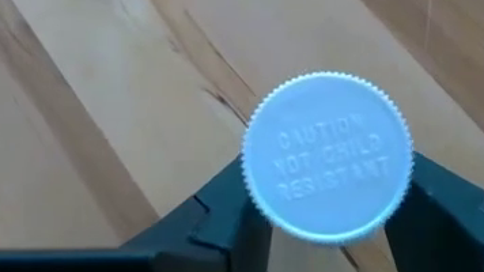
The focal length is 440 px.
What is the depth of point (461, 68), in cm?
13.0
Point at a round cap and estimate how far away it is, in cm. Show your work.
Pixel: (328, 161)
Edge pixels: (251, 119), (404, 195)
Size in pixels = √((404 − 251)² + (195 − 119)²) = 171 px
True size ≈ 2.6 cm
Depth = focal length × true size / size in pixels = 440 × 2.6 / 171 = 6.7 cm
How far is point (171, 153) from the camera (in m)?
0.133
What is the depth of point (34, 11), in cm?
14.7
